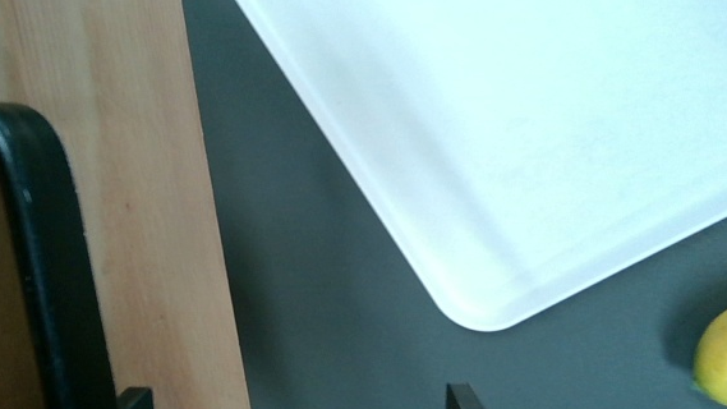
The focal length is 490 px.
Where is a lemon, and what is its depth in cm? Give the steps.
Pixel: (711, 366)
Endpoints: (711, 321), (711, 398)
Apparent span = 398 - 321 = 77 px
Physical span ≈ 4.1 cm
Depth = focal length * physical span / apparent span = 490 * 4.1 / 77 = 26.1 cm
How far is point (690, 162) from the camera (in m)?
0.271
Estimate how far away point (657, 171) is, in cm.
27.8
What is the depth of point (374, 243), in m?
0.355
